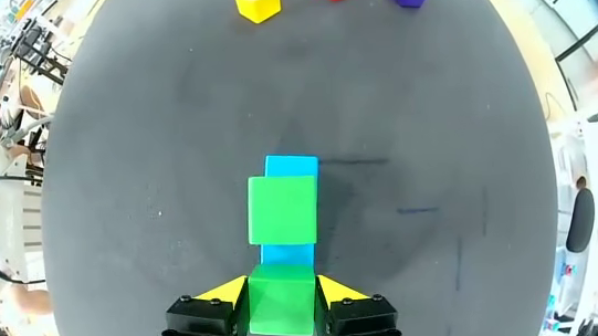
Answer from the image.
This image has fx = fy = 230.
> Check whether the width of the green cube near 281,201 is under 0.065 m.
yes
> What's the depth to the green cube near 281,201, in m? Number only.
0.101
